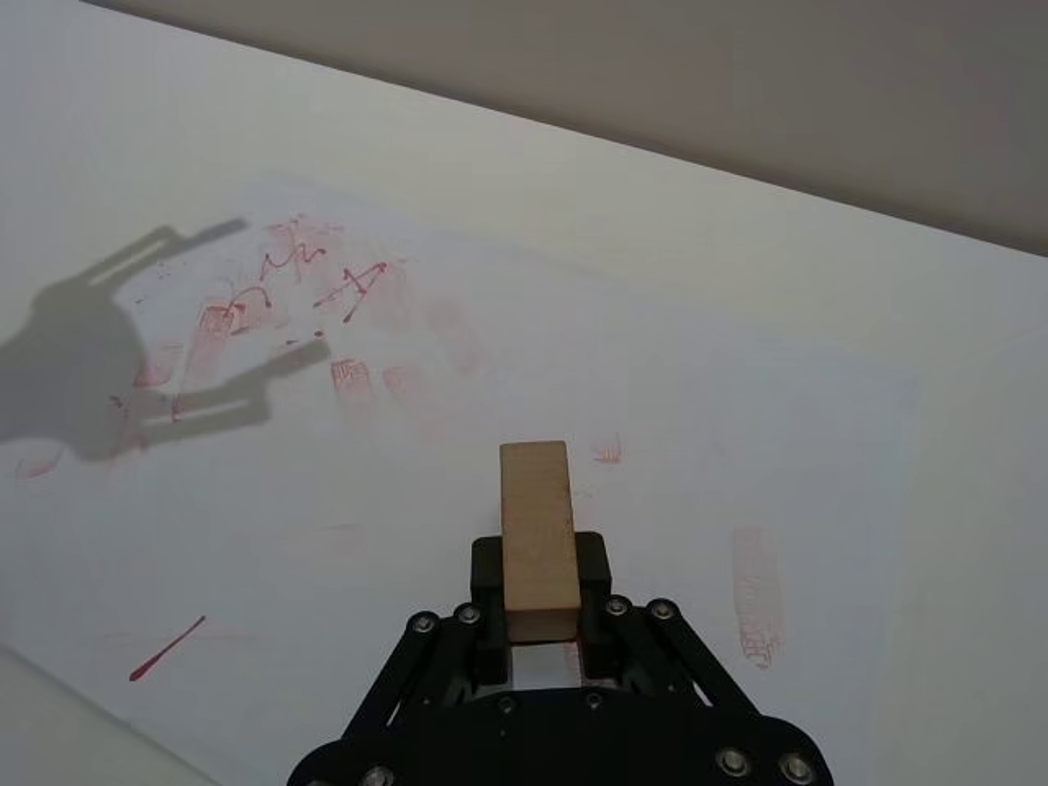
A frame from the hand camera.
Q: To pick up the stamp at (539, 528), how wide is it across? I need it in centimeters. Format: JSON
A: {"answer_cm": 1.8}
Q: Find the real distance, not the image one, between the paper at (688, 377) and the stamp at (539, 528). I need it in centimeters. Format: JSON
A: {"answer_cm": 8.6}
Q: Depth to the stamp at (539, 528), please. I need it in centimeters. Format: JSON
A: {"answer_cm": 15.9}
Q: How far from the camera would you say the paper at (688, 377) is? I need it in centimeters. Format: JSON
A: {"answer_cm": 21.6}
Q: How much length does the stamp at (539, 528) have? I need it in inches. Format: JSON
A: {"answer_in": 2.0}
